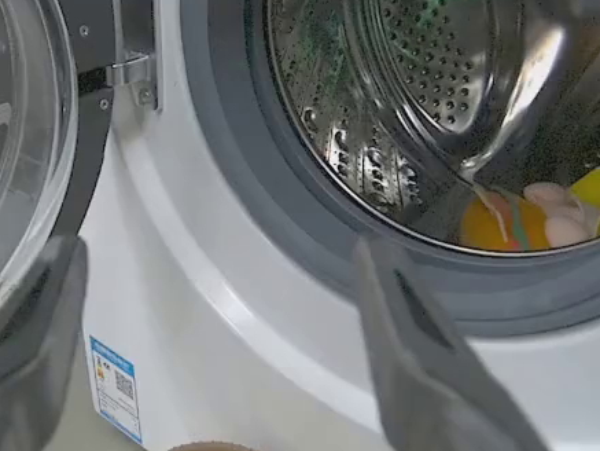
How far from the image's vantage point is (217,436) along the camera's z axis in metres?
0.598

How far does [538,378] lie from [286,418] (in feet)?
0.665

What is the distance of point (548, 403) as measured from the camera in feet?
1.331

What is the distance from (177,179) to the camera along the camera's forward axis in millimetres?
529

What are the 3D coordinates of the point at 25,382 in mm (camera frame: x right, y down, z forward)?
(-34, 20, 80)

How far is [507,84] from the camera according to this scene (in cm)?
75.1

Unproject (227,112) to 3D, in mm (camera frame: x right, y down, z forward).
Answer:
(-52, -80, 472)

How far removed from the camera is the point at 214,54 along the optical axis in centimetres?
46.0

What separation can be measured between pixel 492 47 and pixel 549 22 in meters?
0.061

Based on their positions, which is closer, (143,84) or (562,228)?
(143,84)

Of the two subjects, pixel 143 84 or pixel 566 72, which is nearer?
pixel 143 84

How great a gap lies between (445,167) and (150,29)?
0.427 metres

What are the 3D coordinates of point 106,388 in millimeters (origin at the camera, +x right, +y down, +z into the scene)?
(-206, 173, 698)

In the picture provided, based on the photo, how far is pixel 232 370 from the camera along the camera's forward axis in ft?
1.803

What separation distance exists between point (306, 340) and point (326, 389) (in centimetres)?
3.8

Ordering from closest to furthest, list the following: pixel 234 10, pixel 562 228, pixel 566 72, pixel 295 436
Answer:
pixel 234 10 → pixel 295 436 → pixel 562 228 → pixel 566 72

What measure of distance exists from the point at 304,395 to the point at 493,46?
0.435m

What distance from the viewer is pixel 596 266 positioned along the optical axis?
36.3 centimetres

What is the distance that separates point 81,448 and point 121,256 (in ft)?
0.905

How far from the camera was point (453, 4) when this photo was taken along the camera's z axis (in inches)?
28.73

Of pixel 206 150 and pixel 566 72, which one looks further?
pixel 566 72

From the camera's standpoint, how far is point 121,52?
47.9cm

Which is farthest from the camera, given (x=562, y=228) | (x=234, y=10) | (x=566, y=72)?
(x=566, y=72)
